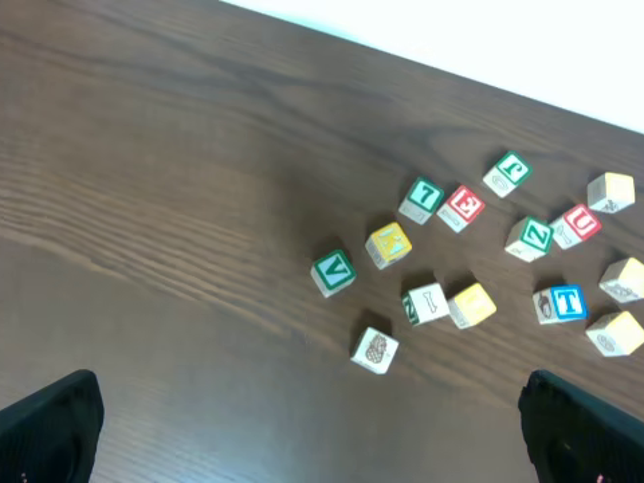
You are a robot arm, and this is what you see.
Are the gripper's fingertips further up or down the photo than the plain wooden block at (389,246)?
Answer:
down
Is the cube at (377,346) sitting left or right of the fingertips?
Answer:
right
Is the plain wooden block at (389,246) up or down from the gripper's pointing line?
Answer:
down
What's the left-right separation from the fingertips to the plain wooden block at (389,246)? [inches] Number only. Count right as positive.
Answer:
+3.0
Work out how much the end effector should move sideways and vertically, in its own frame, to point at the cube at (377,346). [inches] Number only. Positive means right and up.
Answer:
(+2.4, -6.9)
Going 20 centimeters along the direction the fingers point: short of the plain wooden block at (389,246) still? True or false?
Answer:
true
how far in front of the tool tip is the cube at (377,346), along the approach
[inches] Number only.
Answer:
9.0
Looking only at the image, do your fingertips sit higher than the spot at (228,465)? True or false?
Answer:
true
